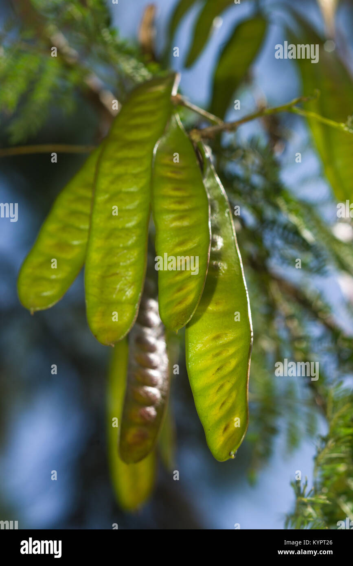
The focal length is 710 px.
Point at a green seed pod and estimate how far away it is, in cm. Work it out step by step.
Pixel: (221, 334)
Edge pixels: (200, 144), (221, 459)
Size in the image = sqrt((221 - 200)^2 + (459 - 144)^2) = 316 px
Actual size ≈ 11.5 cm
Depth = focal length * actual size / size in the image = 710 * 11.5 / 316 = 25.8 cm
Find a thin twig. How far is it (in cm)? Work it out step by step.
Pixel: (196, 109)
Edge pixels: (172, 96), (223, 124)
Size in the image = sqrt((223 - 172)^2 + (124 - 96)^2) = 58 px
Actual size ≈ 2.5 cm
Depth = focal length * actual size / size in the image = 710 * 2.5 / 58 = 30.6 cm
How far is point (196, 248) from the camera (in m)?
0.264
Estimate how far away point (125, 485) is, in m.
0.425
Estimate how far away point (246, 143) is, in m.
0.396
